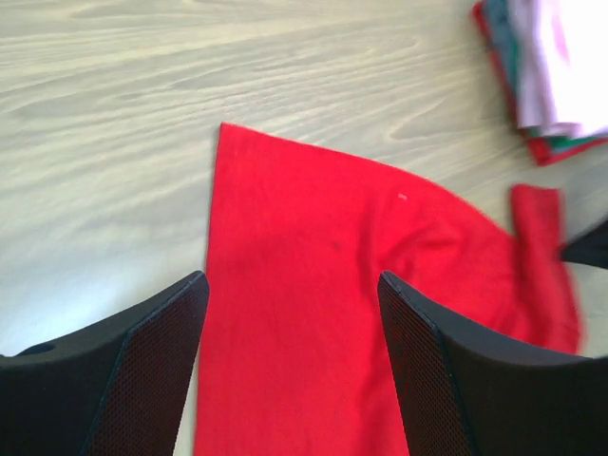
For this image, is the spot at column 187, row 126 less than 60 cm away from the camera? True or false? True
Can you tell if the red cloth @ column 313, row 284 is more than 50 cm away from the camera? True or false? False
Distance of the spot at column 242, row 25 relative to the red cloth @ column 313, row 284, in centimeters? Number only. 24.4
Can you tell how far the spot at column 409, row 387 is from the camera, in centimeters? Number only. 10.7
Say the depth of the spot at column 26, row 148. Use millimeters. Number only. 259
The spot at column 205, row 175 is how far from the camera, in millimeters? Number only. 303
